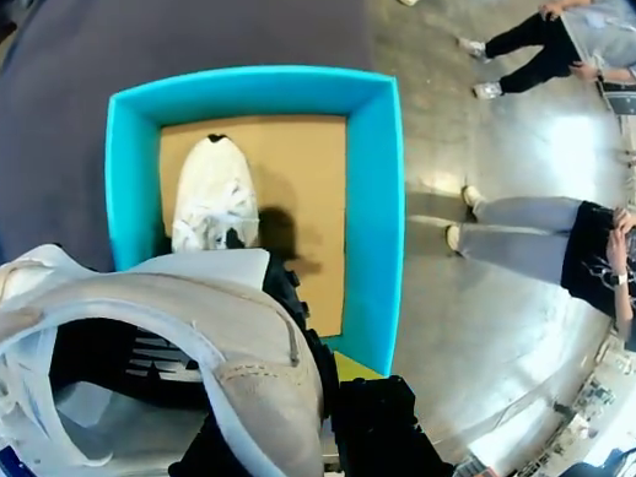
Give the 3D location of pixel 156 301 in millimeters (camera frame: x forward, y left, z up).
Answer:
(70, 52, -19)

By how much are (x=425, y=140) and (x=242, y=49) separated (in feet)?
3.85

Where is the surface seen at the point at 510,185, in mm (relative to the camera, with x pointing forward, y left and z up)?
(1423, -1343, 399)

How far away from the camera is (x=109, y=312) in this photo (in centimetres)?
6.6

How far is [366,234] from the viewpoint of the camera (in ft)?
1.06

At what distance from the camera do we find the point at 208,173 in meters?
0.27

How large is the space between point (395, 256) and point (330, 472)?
7.151ft

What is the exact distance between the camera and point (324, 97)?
0.28 metres

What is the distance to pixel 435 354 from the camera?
1.53 metres

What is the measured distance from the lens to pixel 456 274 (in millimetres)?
1439

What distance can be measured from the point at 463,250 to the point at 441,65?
3.695ft

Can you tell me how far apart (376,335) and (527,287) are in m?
2.25

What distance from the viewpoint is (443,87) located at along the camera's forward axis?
120.5 centimetres

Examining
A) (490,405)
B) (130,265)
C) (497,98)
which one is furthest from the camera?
(490,405)

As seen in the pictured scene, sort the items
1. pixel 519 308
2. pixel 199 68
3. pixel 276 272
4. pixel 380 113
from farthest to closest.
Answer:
pixel 519 308, pixel 199 68, pixel 380 113, pixel 276 272

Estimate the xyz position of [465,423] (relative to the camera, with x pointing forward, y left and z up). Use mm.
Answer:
(1902, -1621, -1947)

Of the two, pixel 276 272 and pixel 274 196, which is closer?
pixel 276 272

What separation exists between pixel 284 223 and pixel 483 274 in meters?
1.66

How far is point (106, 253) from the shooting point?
0.32 metres

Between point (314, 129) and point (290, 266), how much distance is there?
20.5cm

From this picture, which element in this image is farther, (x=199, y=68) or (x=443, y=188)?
(x=443, y=188)

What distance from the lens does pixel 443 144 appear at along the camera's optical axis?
1263mm

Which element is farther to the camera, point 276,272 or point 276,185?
point 276,185
